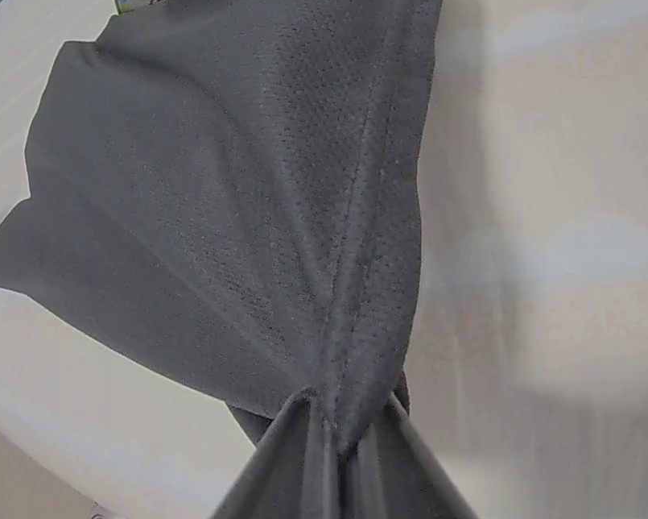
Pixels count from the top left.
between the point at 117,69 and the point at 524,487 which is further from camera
point at 117,69

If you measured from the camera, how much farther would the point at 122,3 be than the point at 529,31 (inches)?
3

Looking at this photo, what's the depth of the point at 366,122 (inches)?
4

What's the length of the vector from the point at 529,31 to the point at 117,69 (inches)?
8

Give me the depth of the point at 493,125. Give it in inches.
5

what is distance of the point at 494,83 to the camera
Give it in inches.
5

